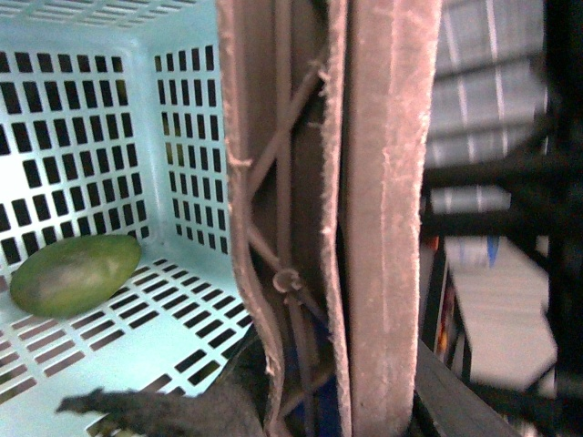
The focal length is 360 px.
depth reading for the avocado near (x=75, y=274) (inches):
10.8
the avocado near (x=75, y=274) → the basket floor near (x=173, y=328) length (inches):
3.3
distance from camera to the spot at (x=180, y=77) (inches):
11.9
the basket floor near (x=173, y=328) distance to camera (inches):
11.2
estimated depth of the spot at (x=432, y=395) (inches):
2.7
